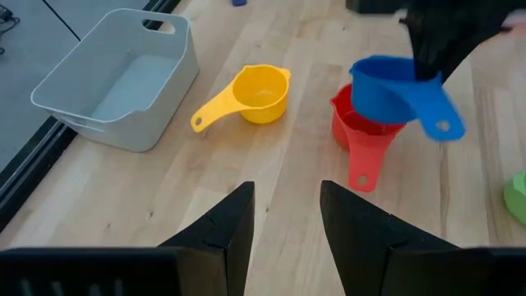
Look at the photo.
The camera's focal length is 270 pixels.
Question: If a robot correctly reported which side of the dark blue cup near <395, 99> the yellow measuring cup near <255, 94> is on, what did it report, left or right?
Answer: Left.

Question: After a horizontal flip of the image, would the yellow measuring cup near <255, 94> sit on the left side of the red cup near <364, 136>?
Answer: No.

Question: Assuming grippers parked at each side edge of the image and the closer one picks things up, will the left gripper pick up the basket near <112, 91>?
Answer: Yes.

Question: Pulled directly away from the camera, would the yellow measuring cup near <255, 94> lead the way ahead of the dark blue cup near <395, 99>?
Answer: Yes.

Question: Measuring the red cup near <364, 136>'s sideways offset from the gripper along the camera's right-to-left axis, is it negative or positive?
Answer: Negative.

